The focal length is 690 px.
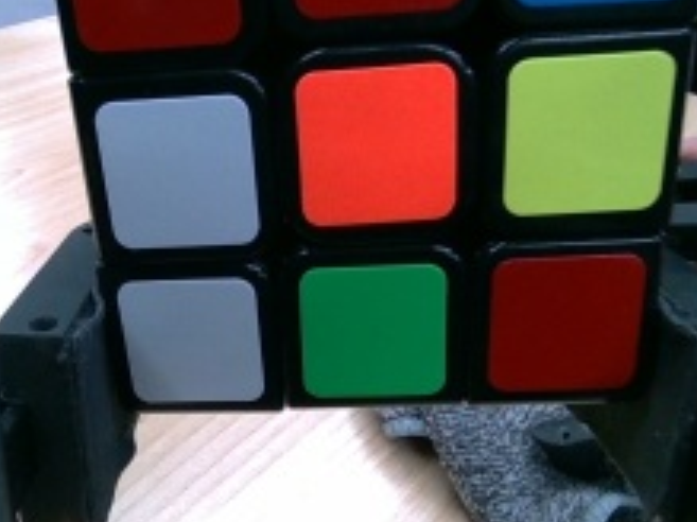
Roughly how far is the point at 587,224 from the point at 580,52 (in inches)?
0.73

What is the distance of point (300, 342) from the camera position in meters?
0.082

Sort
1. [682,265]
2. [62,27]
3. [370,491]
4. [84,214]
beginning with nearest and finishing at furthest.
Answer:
[62,27] → [682,265] → [370,491] → [84,214]

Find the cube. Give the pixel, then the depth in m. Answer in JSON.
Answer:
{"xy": [370, 128], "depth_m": 0.072}

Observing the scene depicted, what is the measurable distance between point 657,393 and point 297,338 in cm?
4.2

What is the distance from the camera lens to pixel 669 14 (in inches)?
2.72

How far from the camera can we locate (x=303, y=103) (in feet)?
0.234

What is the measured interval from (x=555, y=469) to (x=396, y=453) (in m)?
0.049

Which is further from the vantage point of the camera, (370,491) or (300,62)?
(370,491)

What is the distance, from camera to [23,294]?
79 mm

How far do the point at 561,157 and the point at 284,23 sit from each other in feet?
0.104

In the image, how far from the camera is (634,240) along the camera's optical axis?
0.078m

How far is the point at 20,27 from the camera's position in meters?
0.476

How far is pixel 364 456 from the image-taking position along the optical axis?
230 mm

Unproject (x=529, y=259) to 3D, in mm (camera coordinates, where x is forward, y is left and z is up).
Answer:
(78, -20, 0)

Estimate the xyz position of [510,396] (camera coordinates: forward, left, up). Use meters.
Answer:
(0.085, -0.019, -0.016)

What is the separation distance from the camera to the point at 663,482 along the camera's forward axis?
0.081 m

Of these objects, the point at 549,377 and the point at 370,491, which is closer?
the point at 549,377
